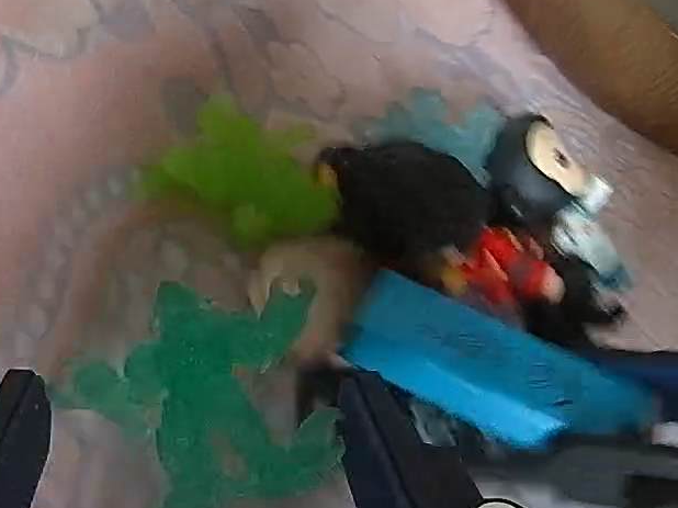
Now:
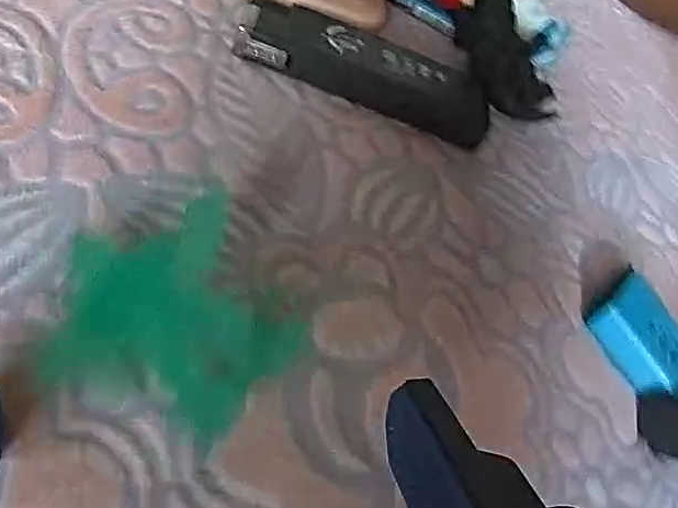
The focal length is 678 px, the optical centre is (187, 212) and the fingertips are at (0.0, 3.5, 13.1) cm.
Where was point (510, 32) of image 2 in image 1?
[590, 304]
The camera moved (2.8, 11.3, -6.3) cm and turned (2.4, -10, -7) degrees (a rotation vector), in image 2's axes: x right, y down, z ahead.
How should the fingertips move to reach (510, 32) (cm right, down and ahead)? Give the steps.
Same point in image 1: (590, 304)
Lens distortion: too large to triangulate
Depth by eye ≈ 20.9 cm
Right of the camera ≈ 11.2 cm
Down from the camera ≈ -6.2 cm
Offset = (right, down, depth) − fingertips = (11.2, -6.2, 20.9) − (0.0, 3.5, 13.1) = (11.2, -9.7, 7.8) cm
Between the fingers? no
